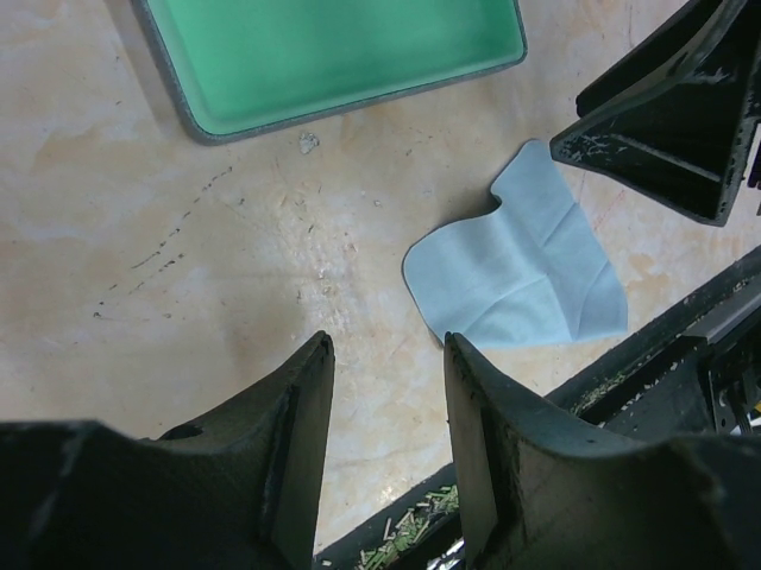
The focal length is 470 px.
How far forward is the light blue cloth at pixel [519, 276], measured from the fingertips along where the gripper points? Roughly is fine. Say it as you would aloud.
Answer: Three inches.
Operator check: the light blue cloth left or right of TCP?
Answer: Right.
